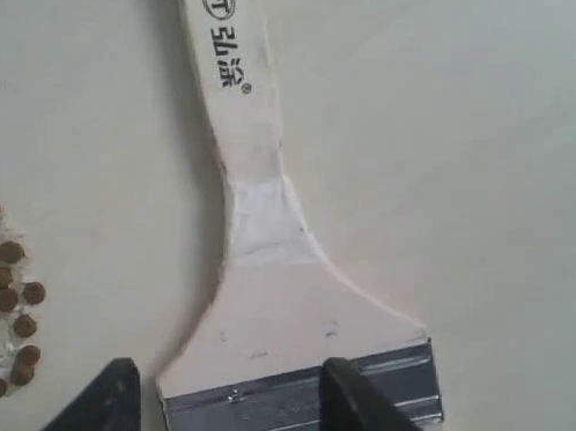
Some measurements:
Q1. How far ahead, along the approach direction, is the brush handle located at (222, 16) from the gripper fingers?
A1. 9.4 centimetres.

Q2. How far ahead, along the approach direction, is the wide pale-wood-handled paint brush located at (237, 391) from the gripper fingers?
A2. 6.3 centimetres.

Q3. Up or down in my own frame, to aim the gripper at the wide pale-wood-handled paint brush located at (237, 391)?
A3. Down.

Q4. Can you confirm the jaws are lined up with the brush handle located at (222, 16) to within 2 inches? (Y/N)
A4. N.

